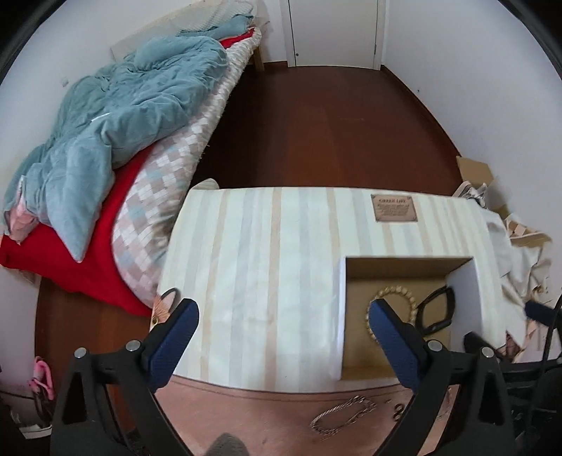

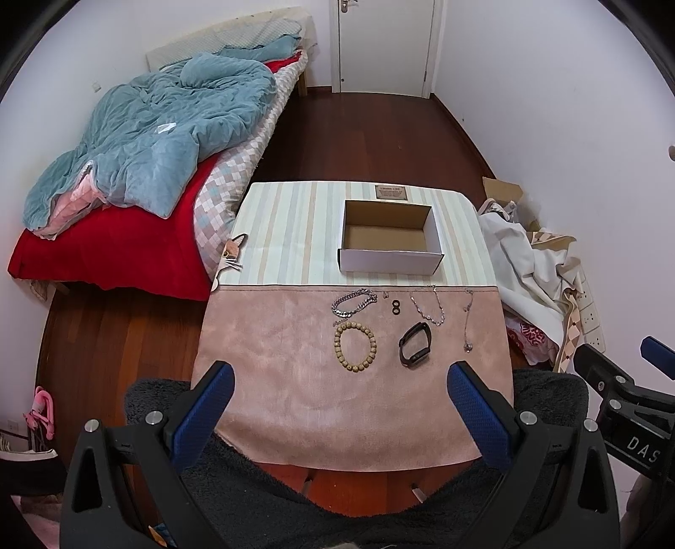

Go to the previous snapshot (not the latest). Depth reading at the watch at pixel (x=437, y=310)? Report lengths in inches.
8.9
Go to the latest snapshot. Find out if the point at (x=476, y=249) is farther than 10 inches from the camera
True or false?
True
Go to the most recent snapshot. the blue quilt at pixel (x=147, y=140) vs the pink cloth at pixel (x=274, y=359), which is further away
blue quilt
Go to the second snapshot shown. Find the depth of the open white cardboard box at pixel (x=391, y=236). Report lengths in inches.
20.5
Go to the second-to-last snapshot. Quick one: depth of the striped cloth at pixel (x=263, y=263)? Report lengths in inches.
11.3
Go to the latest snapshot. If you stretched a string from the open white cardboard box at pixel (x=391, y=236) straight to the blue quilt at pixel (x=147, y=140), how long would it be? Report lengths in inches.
29.6
